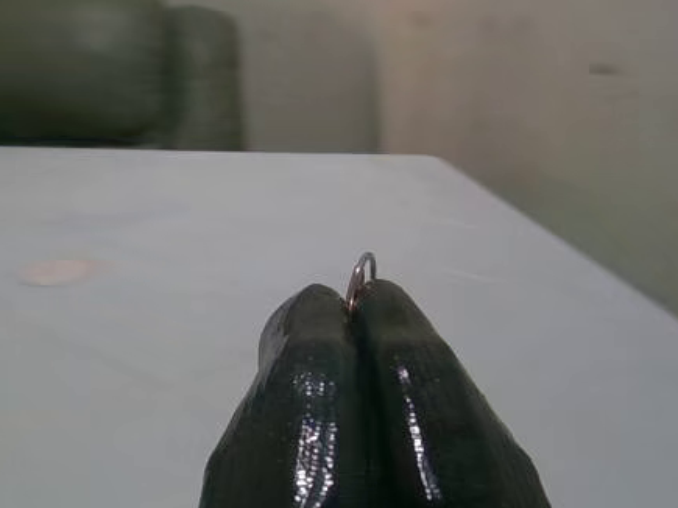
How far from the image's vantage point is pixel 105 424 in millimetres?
242

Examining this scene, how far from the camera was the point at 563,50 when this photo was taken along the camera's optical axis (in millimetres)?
893

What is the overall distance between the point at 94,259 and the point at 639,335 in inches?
13.20

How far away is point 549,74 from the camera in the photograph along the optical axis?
0.921 metres

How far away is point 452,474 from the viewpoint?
0.201ft

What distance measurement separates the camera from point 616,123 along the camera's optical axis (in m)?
0.821

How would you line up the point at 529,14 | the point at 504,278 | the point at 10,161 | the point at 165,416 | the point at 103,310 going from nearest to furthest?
the point at 165,416 → the point at 103,310 → the point at 504,278 → the point at 10,161 → the point at 529,14

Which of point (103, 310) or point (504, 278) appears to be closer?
point (103, 310)

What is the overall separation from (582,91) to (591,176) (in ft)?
0.373

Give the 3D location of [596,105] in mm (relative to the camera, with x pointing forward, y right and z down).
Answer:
(843, 323, -188)

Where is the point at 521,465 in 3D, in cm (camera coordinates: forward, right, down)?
(6.5, 1.8, 2.1)

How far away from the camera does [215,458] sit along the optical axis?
2.55 inches

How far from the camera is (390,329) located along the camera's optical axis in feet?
0.259

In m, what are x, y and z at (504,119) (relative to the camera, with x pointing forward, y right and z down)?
(1.047, 0.259, -0.213)

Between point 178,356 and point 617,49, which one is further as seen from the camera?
point 617,49

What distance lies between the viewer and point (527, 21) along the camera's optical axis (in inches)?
38.48

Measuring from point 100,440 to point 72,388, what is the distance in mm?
43

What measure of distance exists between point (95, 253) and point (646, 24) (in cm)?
71.0

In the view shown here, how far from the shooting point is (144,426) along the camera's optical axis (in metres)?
0.243

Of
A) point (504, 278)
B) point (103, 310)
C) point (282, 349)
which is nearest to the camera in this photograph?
point (282, 349)

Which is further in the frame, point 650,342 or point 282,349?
point 650,342
